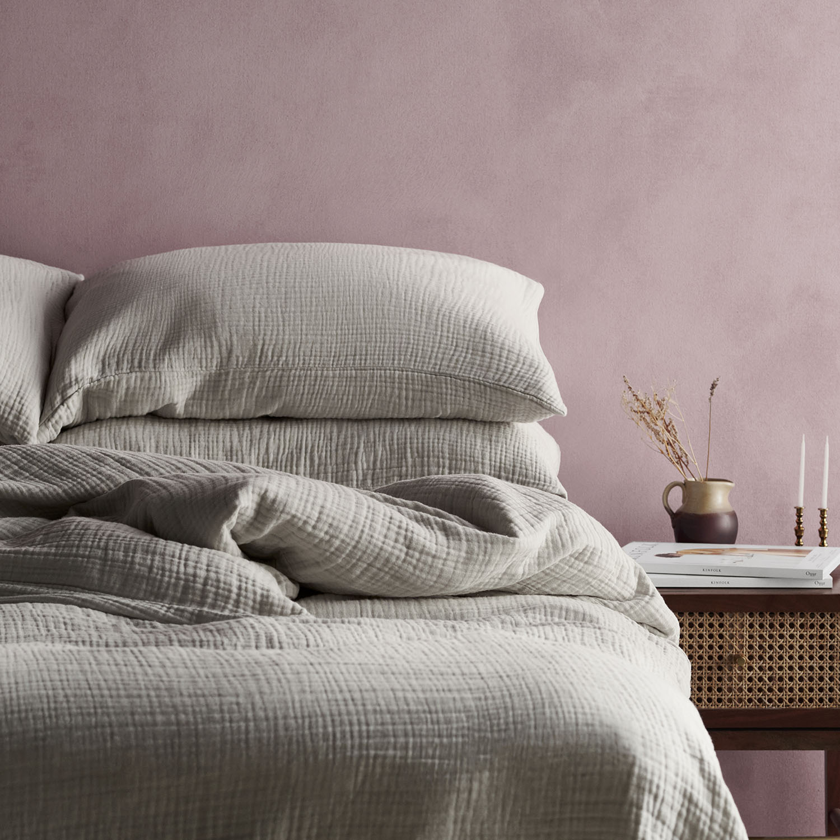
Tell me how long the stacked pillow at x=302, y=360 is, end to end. Around 0.74 meters.
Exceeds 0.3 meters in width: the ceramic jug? No.
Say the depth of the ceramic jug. Around 2.26 meters.
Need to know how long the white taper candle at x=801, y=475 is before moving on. Around 0.12 meters.
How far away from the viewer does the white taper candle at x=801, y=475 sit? Around 2.33 meters.
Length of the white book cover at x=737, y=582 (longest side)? Around 0.26 meters.
